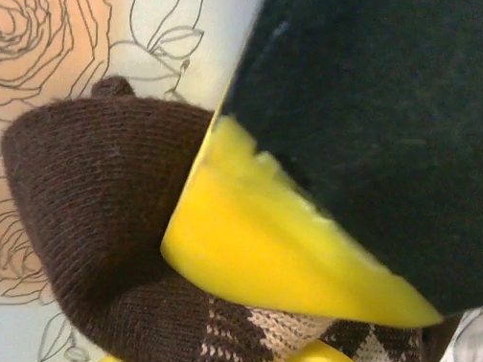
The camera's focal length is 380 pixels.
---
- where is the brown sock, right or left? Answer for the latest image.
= left
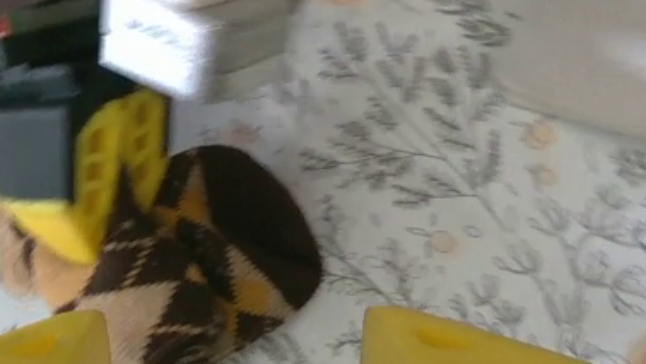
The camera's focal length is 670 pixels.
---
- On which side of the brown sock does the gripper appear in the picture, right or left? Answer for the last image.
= right
